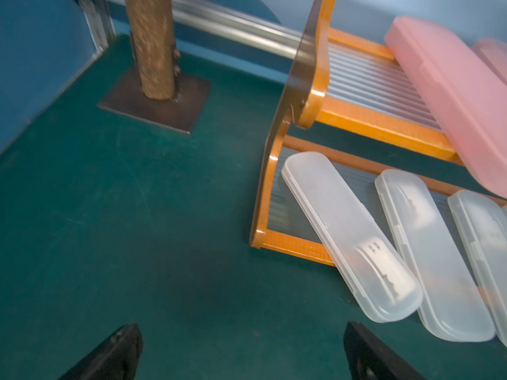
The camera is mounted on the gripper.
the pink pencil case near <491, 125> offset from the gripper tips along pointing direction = 7.9 centimeters
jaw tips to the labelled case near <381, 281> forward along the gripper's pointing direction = 9.6 centimeters
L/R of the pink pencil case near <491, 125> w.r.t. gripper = right
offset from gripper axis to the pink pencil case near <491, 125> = right: 15.7 centimeters; up: 6.7 centimeters
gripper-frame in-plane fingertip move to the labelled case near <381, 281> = right: 13.9 centimeters; down: 7.8 centimeters
